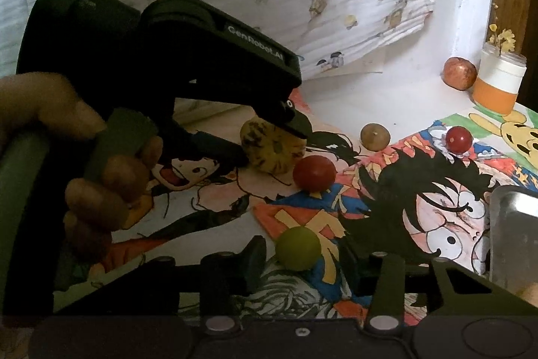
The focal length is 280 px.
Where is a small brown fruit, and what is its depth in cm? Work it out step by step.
Position in the image: (375, 137)
Edges: (363, 126), (384, 147)
Span in pixels = sqrt((384 - 363)^2 + (147 - 126)^2) = 30 px
True span: about 2.8 cm
Distance from the camera = focal length * true span / span in pixels = 280 * 2.8 / 30 = 26.1 cm
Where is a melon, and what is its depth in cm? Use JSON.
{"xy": [271, 151], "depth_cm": 20.6}
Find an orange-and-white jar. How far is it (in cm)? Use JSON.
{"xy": [500, 82], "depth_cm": 33.6}
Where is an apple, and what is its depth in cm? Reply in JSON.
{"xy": [459, 73], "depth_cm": 41.4}
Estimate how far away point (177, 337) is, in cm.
4.6
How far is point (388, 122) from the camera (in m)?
0.32
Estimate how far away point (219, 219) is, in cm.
18.8
